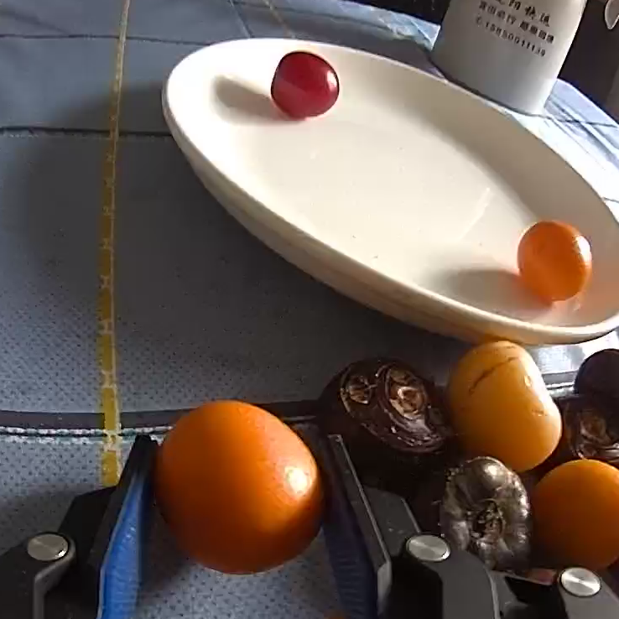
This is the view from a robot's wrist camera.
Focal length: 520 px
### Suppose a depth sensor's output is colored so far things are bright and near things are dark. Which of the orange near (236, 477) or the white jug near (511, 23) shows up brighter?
the white jug

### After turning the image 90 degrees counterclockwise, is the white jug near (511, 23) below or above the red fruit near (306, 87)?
above

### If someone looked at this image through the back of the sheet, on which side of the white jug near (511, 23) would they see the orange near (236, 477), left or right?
right

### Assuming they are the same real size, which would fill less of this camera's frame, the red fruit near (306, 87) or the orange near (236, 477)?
the red fruit

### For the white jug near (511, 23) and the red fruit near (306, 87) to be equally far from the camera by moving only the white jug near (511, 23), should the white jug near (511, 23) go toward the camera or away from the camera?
toward the camera

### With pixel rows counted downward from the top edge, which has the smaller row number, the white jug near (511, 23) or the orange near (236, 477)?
the white jug

